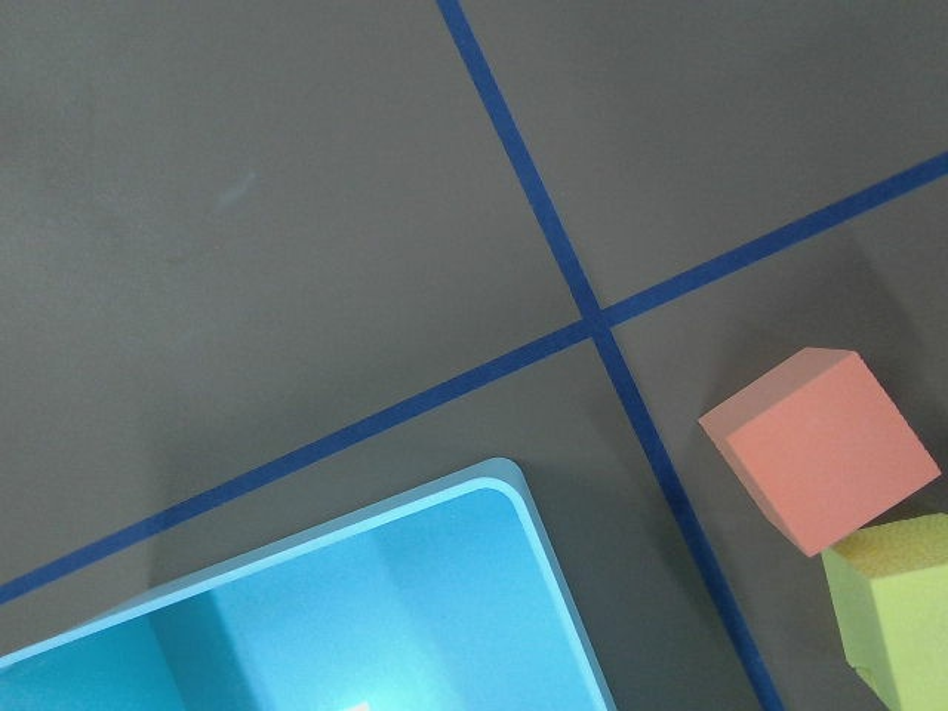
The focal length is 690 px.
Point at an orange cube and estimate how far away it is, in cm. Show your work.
Pixel: (815, 437)
Endpoints: (768, 372), (869, 518)
Span in the image = sqrt((869 - 768)**2 + (518 - 372)**2) = 178 px
Real span ~ 7.7 cm
Depth = focal length * real span / span in the image = 690 * 7.7 / 178 = 29.8 cm
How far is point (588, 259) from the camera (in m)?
0.346
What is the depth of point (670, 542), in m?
0.349
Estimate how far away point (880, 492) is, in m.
0.280
